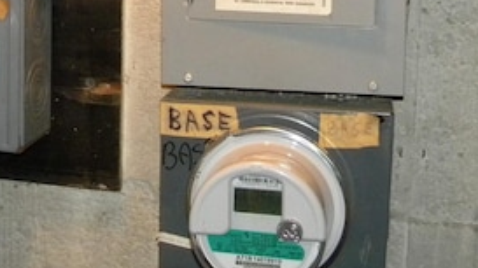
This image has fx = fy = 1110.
### Estimate the camera's range to the meter seal ring located at (x=293, y=177). Answer in millimeters. Reply in plain English.
Seen from the camera, the meter seal ring located at (x=293, y=177) lies at a depth of 1123 mm.

### Tell me how far into the scene the meter base housing located at (x=338, y=148) sits, measured from the camera. Answer in millimeters. Reply in plain English.
From where the picture was taken, the meter base housing located at (x=338, y=148) is about 1179 mm away.

### How far back from the lens is the electric meter located at (x=265, y=211)? Answer in millimeters. Reply in plain English.
Along the camera's viewing axis, the electric meter located at (x=265, y=211) is 1138 mm out.

